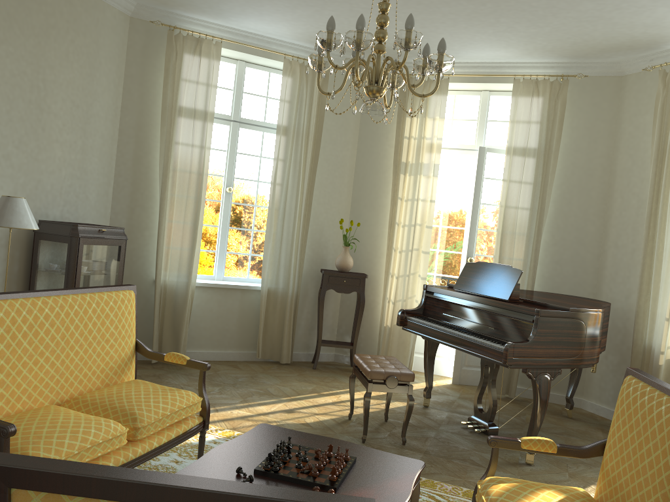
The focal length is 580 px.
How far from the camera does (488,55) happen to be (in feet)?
20.2

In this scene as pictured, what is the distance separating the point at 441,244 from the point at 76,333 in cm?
474

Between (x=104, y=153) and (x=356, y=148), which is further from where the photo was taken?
(x=356, y=148)

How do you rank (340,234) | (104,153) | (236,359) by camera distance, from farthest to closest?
(340,234)
(236,359)
(104,153)

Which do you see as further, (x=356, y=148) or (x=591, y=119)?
(x=356, y=148)

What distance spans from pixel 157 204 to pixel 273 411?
8.45 feet

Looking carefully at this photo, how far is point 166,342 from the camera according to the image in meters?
6.02

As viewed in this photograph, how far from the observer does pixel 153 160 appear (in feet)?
19.8

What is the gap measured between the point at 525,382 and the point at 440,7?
394cm

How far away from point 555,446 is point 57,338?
95.9 inches

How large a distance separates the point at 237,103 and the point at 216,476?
5.05m

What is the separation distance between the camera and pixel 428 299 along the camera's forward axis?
5.43 meters

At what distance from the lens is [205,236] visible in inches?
261

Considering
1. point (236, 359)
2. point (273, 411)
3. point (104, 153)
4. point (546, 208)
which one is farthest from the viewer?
point (236, 359)

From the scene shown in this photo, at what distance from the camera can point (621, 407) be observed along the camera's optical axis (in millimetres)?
2426

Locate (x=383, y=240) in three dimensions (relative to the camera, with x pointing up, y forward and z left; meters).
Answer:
(0.13, 6.87, -0.57)

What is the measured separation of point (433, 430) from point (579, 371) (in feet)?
5.86

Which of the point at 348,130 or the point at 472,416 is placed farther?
the point at 348,130

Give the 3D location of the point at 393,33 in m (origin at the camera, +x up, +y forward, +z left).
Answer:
(2.18, 5.82, -0.59)

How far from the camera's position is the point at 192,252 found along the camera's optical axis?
236 inches

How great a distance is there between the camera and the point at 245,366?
6.32 metres

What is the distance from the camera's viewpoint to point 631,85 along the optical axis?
5.90 m

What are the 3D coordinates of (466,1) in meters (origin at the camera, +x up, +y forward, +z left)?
(2.10, 4.88, -1.10)
